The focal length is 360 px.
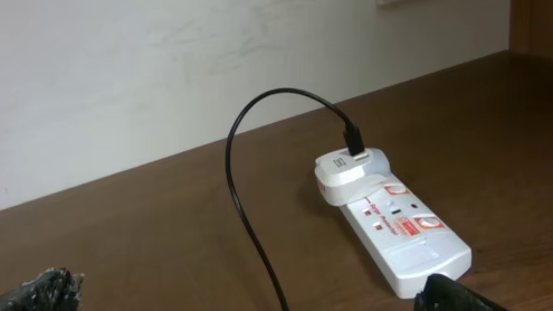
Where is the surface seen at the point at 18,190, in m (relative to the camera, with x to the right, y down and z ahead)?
(-0.436, 0.059, 0.577)

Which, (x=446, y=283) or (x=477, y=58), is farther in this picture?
(x=477, y=58)

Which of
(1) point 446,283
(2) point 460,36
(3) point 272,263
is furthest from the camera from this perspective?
(2) point 460,36

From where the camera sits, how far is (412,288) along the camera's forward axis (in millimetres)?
276

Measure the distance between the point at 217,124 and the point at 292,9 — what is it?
220 mm

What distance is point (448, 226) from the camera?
12.28 inches

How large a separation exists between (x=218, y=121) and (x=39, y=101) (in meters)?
0.278

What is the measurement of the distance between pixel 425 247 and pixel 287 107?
0.388 meters

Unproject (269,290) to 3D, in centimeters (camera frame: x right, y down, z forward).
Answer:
(-0.6, 11.9, 32.0)

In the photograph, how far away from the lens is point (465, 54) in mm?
673

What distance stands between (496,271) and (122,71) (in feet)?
1.724

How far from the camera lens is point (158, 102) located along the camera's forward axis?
57.5 centimetres

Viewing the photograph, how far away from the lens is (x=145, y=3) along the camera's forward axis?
1.678ft

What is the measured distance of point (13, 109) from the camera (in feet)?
1.720

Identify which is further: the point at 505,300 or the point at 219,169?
the point at 219,169

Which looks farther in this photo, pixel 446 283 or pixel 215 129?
pixel 215 129

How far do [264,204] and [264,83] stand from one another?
0.246m

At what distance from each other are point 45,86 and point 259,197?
37.2 cm

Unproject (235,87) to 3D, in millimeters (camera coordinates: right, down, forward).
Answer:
(-69, -111, 595)

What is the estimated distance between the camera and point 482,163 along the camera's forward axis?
0.411m

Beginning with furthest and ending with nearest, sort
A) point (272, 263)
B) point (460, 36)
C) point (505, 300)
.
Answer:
1. point (460, 36)
2. point (272, 263)
3. point (505, 300)

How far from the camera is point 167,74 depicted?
0.560m

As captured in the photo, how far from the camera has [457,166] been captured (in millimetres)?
416
